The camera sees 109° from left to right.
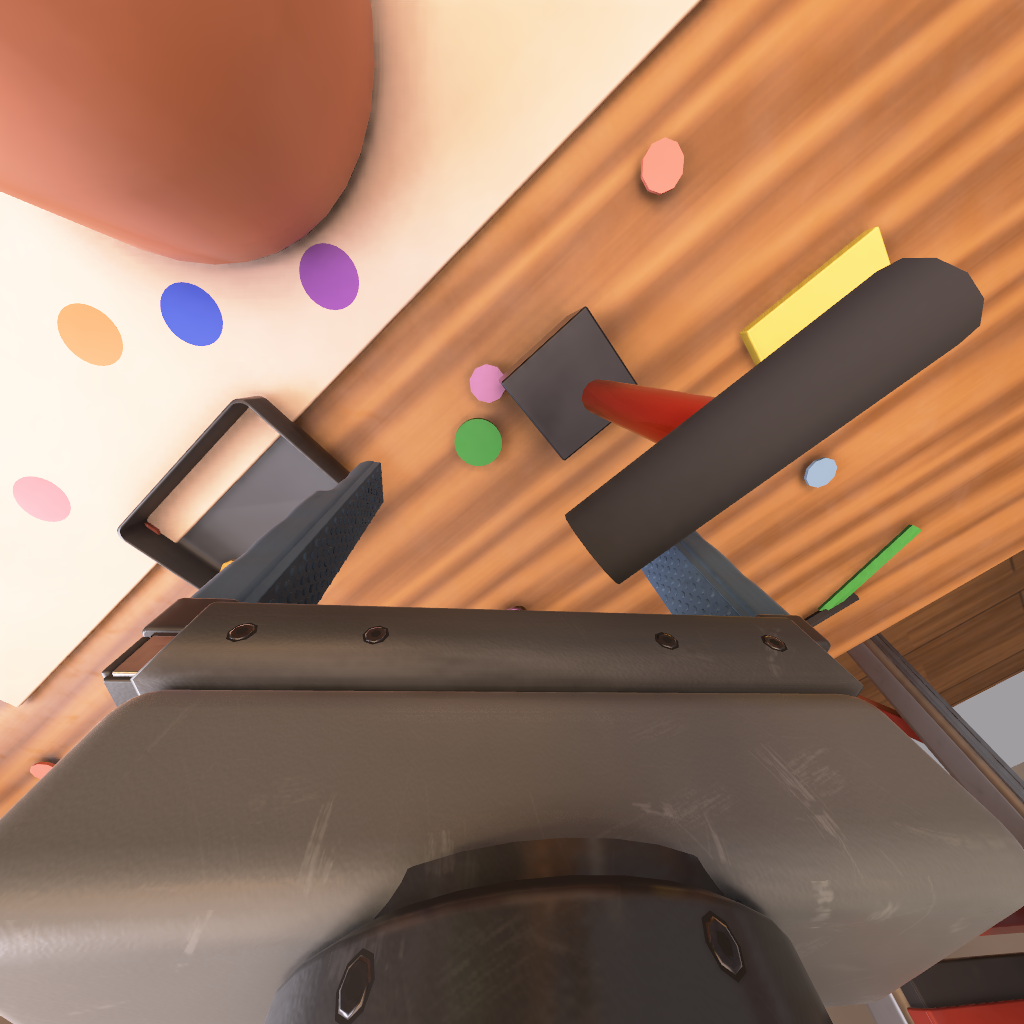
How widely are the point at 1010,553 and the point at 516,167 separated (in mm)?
706

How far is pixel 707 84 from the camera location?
25.8cm

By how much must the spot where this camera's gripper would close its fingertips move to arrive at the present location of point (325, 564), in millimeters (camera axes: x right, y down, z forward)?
(-59, 32, -78)

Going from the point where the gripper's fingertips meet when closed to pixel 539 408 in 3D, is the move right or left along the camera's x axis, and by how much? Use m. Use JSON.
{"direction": "right", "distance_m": 0.029}

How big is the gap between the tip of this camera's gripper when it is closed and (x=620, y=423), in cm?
7.7

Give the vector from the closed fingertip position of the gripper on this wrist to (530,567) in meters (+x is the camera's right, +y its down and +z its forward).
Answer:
(0.029, 0.075, 0.193)

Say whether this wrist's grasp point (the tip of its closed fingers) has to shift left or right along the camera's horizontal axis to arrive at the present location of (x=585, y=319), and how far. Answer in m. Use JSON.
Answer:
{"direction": "right", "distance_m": 0.060}

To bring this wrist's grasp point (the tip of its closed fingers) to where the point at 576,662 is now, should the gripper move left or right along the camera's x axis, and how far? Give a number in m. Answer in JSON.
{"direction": "right", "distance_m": 0.020}

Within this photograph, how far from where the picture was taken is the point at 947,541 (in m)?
0.431

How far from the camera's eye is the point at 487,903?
0.105ft

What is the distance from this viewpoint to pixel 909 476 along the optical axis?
0.393 m

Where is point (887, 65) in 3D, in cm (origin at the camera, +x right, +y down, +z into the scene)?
(27.2, -32.3, 26.1)

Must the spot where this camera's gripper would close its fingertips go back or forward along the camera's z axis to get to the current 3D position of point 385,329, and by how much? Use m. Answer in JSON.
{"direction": "forward", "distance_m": 0.094}

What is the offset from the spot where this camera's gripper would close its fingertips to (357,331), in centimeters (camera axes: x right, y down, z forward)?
(-11.8, -13.4, 8.6)

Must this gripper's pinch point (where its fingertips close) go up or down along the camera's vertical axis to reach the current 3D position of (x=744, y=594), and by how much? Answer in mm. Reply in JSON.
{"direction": "down", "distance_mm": 38}

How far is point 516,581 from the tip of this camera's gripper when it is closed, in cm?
21.9

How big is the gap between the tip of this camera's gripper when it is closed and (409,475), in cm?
17.1

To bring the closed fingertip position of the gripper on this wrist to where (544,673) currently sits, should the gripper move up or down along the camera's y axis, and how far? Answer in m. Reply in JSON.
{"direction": "down", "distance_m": 0.042}

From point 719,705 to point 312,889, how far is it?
61 millimetres

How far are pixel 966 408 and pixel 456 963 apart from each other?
1.950ft
